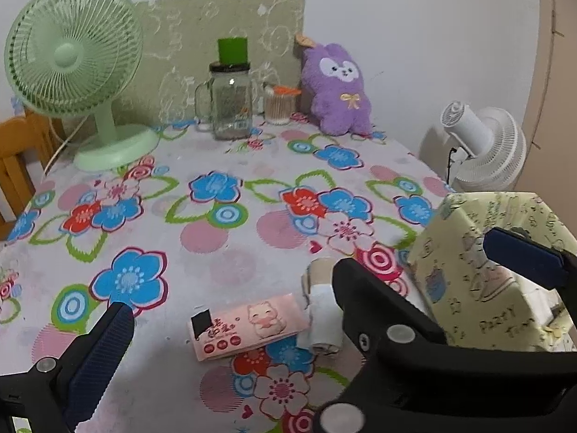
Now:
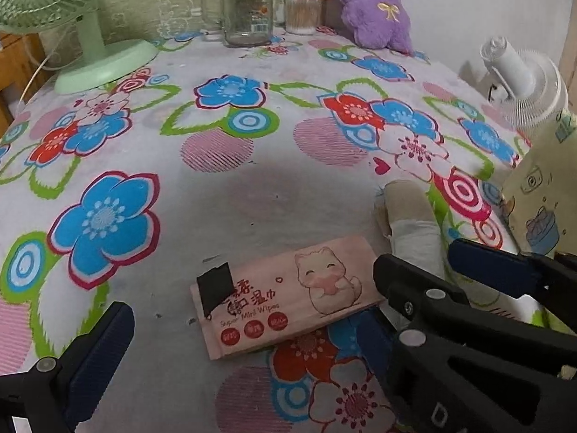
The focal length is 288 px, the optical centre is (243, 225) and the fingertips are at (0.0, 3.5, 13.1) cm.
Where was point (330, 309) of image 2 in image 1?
[266, 335]
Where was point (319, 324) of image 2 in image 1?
[259, 343]
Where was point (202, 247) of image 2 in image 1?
[194, 301]
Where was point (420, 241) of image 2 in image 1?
[326, 298]
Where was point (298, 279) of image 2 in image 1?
[248, 319]
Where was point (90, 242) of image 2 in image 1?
[121, 295]
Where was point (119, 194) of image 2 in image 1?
[139, 264]
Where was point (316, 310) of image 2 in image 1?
[257, 335]
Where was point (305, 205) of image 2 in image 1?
[258, 275]
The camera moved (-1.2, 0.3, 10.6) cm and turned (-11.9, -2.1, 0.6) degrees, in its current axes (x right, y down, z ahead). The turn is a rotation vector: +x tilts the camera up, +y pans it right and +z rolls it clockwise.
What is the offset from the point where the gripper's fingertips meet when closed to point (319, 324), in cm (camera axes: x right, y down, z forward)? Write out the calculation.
Match in image 1: (259, 343)
Lens distortion: small
Without the rotation = (259, 343) rotated by (11.9, 2.1, -0.6) degrees = (269, 278)
Disparity in x = 269 - 319 = -50 px
Pixels from centre = 269 - 243 = 26 px
Depth = (focal length * move right - pixels from centre * move ahead) / disparity = (288 * (-1.2) - 26 * 10.6) / (-50) = (-345.6 - 275.6) / (-50) = -621.2 / (-50) = 12.4 cm
Right of the camera ≈ 3.5 cm
Down from the camera ≈ 4.6 cm
Offset = (right, down, depth) - fingertips = (3.5, 4.6, 12.4) - (0.0, 3.5, 13.1) = (3.5, 1.1, -0.7) cm
Would the fingertips close on that exact spot? maybe
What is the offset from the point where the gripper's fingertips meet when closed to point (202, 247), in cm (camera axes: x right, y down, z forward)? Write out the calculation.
Match in image 1: (194, 301)
Lens distortion: small
Without the rotation = (194, 301) rotated by (11.9, 2.1, -0.6) degrees = (207, 240)
Disparity in y = 240 - 247 = -7 px, too small to triangulate
Depth by eye ≈ 15.4 cm
Right of the camera = (x - centre x) * depth / focal length = (202 - 243) * 15.4 / 288 = -2.2 cm
Down from the camera = (y - centre y) * depth / focal length = (247 - 225) * 15.4 / 288 = 1.2 cm
Offset = (right, down, depth) - fingertips = (-2.2, 1.2, 15.4) - (0.0, 3.5, 13.1) = (-2.2, -2.3, 2.3) cm
Would the fingertips close on that exact spot? no
